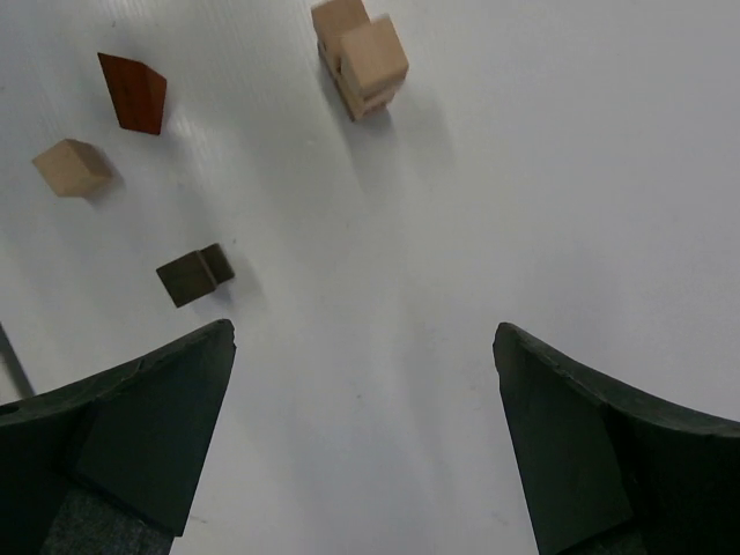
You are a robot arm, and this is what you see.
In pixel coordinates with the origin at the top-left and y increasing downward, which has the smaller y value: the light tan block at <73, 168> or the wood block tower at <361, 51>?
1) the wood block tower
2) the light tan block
1) the wood block tower
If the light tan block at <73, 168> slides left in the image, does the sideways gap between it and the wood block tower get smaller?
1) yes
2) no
2) no
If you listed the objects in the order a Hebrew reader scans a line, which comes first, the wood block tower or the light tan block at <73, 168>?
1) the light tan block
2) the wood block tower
2) the wood block tower
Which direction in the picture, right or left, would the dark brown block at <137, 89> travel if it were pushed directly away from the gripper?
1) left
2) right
1) left
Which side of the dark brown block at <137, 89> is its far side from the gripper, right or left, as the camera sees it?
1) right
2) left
2) left
